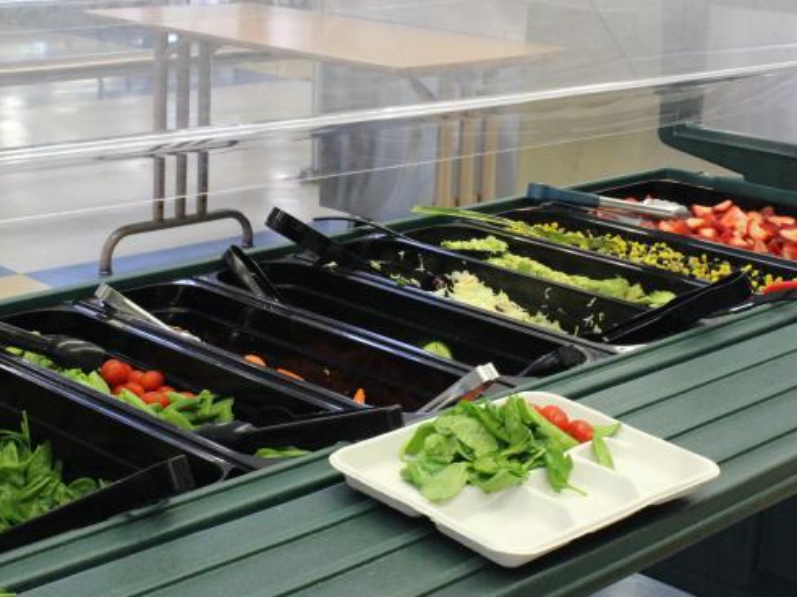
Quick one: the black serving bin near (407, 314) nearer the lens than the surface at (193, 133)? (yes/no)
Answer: No
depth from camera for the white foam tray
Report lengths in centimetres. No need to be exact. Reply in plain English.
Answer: 171 cm, roughly.
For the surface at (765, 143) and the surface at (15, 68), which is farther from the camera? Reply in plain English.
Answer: The surface at (765, 143) is deeper.
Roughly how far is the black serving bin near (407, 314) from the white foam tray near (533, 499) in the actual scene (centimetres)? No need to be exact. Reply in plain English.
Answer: That's roughly 52 cm.
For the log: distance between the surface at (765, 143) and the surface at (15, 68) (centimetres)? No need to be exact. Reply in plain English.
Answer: Estimated: 133 cm.
